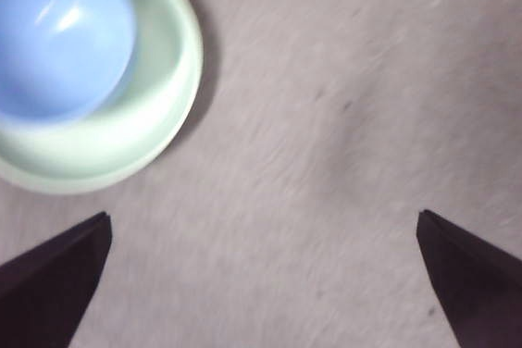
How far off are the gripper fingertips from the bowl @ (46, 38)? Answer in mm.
316 mm
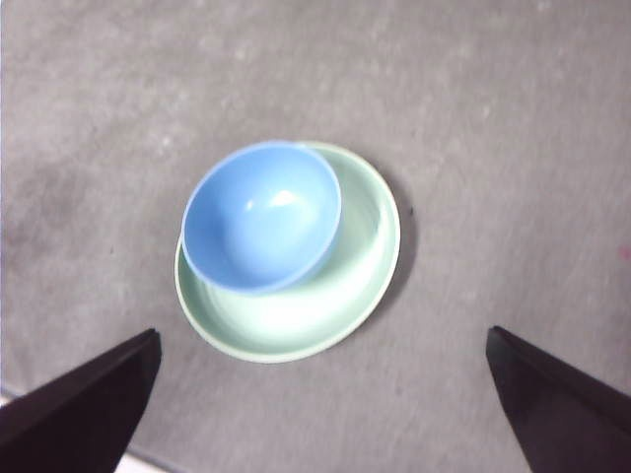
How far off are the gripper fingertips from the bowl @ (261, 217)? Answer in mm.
302 mm
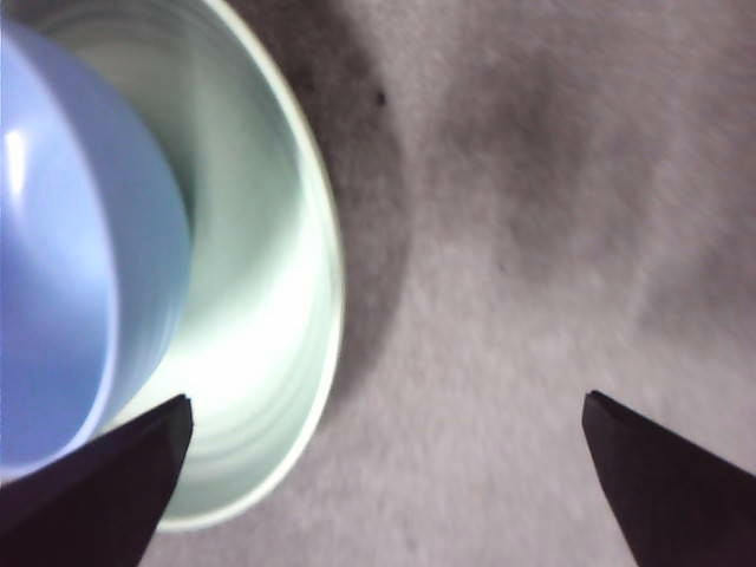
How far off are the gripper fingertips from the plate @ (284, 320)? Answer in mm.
75 mm
